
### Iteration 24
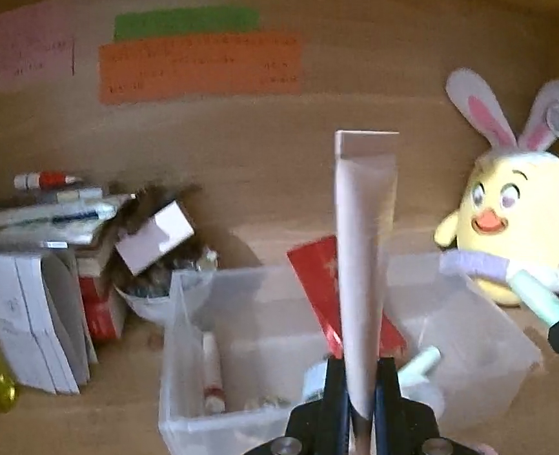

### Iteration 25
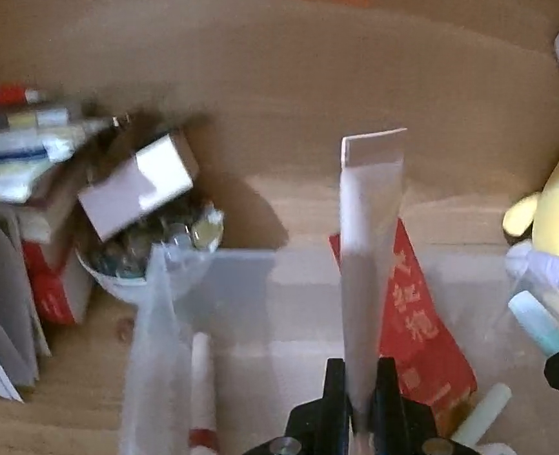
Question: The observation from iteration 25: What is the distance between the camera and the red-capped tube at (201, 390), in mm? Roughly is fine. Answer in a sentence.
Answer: The red-capped tube at (201, 390) has a depth from the camera of 214 millimeters.

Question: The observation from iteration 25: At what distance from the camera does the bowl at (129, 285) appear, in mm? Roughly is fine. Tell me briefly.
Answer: The depth at the bowl at (129, 285) is 235 millimeters.

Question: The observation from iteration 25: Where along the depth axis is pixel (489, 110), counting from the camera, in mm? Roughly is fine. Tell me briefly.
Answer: The depth at pixel (489, 110) is 305 millimeters.

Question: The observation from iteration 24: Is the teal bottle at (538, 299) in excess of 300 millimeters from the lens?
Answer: nope

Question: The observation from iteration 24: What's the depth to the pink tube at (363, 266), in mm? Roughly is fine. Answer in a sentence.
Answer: The pink tube at (363, 266) is at a depth of 81 millimeters.

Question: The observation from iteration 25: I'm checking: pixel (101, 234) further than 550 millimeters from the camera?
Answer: nope

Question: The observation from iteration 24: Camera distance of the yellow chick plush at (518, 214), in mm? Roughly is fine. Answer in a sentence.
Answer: The distance from the camera to the yellow chick plush at (518, 214) is 353 millimeters.

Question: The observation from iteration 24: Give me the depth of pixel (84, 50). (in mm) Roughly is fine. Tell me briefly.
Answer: The range from the camera to pixel (84, 50) is 345 millimeters.

